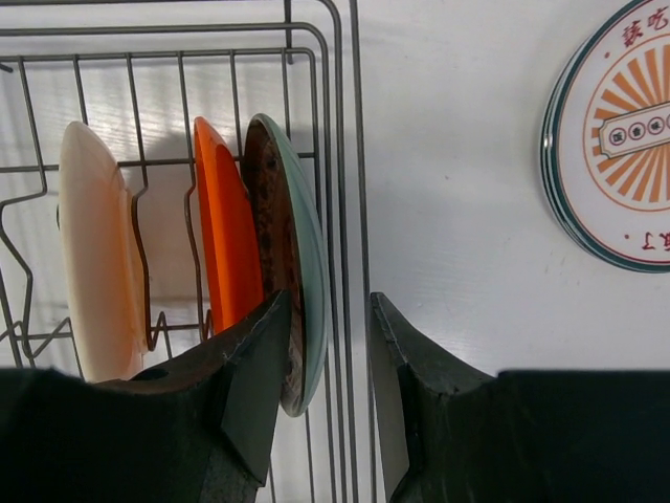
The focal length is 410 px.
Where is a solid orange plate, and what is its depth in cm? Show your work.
Pixel: (228, 233)
Edges: (202, 225), (252, 220)
Size in pixels = sqrt((252 - 202)**2 + (225 - 220)**2) = 50 px
Actual size ~ 2.0 cm
Depth = focal length * actual size / size in pixels = 410 * 2.0 / 50 = 16.4 cm
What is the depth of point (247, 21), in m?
0.251
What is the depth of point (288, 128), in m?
0.265
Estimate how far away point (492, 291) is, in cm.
30.2
